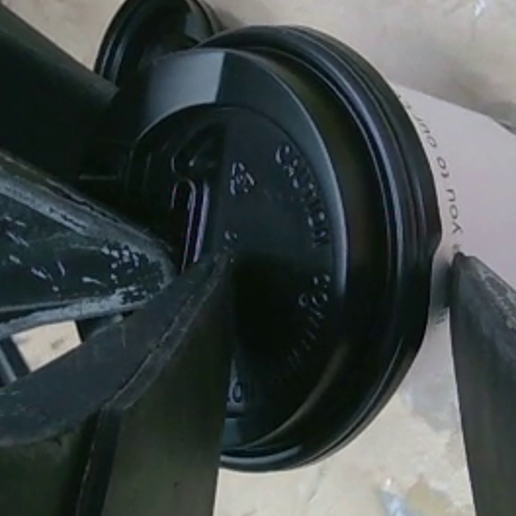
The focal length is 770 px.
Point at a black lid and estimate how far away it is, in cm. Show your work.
Pixel: (264, 147)
Endpoints: (213, 42), (370, 419)
Span in pixels = √((370 - 213)² + (419 - 42)²) = 408 px
True span ≈ 7.6 cm
Depth = focal length × true span / span in pixels = 770 × 7.6 / 408 = 14.3 cm
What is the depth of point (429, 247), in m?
0.135
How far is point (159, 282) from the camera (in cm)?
15.5
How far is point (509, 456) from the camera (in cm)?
9.5
